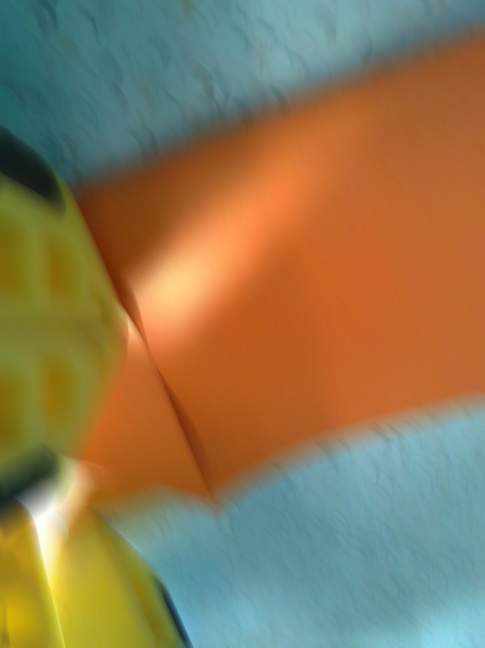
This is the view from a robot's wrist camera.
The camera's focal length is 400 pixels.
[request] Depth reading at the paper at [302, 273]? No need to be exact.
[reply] Roughly 93 mm.
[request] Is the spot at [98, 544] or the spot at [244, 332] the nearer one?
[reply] The spot at [244, 332].
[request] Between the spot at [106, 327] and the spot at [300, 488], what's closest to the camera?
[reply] The spot at [106, 327].
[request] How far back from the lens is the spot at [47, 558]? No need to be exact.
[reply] Roughly 145 mm.
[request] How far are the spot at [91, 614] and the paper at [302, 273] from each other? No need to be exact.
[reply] Roughly 121 mm.
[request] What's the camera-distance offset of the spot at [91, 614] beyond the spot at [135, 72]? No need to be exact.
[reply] Roughly 49 mm.
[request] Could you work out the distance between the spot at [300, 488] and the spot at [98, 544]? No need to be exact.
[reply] Roughly 70 mm.
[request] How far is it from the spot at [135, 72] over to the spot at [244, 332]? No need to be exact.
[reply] Roughly 60 mm.
